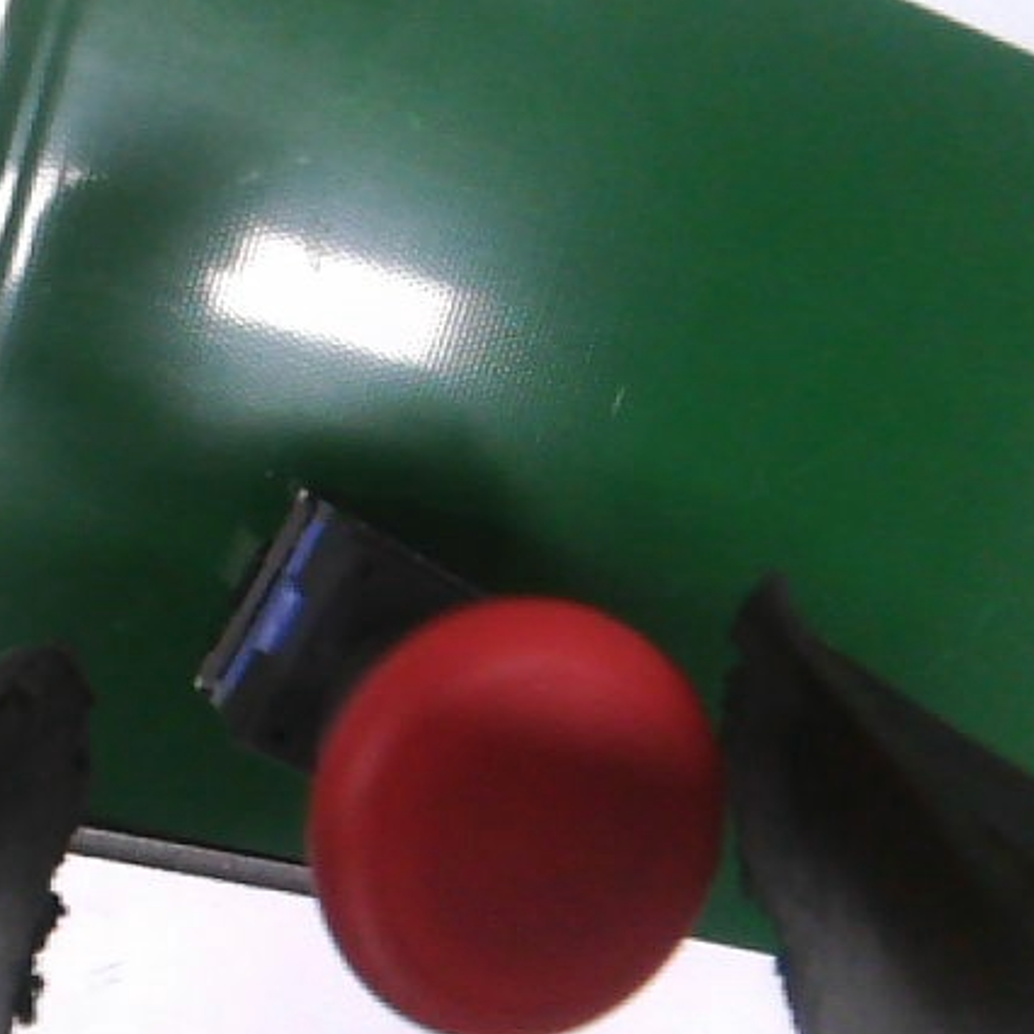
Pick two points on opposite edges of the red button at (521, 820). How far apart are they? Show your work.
Actual size: about 3.9 cm
Endpoints: (311, 820), (719, 820)
Size in pixels = 719 - 311 = 408 px
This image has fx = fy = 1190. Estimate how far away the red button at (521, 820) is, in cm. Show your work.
Depth = focal length * actual size / size in pixels = 1190 * 3.9 / 408 = 11.4 cm
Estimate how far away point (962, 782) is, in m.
0.086
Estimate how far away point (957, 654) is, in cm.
20.0
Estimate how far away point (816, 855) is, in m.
0.103
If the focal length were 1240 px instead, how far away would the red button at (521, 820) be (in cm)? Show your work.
Depth = focal length * actual size / size in pixels = 1240 * 3.9 / 408 = 11.9 cm
